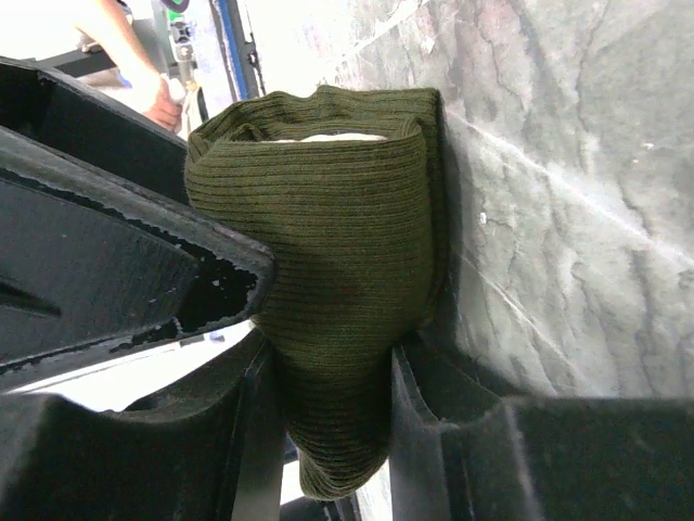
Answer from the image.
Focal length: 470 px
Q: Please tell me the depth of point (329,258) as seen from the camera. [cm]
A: approximately 9.4 centimeters
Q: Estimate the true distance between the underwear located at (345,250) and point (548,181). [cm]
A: approximately 4.0 centimeters
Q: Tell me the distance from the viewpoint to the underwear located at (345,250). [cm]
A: approximately 9.3 centimeters
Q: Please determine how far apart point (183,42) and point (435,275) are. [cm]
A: approximately 79.1 centimeters
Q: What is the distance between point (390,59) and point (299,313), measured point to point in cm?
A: approximately 6.3 centimeters
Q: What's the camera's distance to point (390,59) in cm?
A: approximately 11.1 centimeters
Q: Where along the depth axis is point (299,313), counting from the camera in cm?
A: approximately 10.0 centimeters
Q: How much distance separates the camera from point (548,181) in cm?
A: approximately 7.1 centimeters
